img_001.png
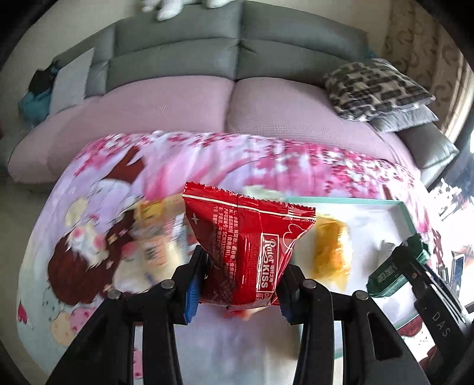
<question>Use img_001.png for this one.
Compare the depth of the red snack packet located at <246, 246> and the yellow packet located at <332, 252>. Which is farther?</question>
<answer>The yellow packet</answer>
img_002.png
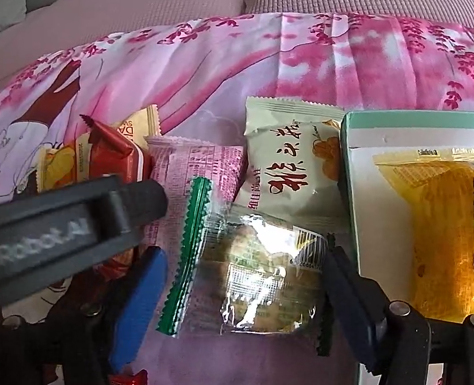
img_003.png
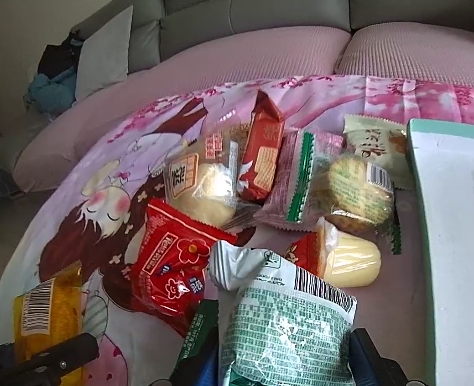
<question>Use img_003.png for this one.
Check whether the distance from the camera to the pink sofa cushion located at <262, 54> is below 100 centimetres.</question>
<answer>Yes</answer>
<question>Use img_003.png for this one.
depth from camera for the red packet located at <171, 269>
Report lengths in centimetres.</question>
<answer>Approximately 15.4 centimetres</answer>
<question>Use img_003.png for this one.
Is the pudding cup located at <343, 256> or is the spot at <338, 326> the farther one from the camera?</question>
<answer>The pudding cup located at <343, 256></answer>
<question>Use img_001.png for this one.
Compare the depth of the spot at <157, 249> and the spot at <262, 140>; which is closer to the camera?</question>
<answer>The spot at <157, 249></answer>
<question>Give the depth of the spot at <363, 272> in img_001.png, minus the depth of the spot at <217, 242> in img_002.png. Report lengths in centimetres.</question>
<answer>10.3 centimetres</answer>
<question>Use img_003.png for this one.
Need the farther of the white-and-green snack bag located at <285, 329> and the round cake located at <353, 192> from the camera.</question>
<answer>The round cake</answer>
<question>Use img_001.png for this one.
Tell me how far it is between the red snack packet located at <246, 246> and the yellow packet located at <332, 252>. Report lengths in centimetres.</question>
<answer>Approximately 15.9 centimetres</answer>
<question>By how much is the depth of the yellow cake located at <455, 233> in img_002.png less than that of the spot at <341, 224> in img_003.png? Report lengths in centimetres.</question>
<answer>6.4 centimetres</answer>
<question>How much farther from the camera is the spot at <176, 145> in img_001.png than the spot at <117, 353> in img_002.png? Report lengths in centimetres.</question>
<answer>27.9 centimetres</answer>
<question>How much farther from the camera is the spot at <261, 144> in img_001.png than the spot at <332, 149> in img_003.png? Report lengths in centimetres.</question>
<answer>16.5 centimetres</answer>
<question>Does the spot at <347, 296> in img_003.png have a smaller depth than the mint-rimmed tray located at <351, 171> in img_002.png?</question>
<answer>Yes</answer>
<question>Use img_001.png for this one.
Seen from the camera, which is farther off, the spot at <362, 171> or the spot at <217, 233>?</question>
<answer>The spot at <362, 171></answer>
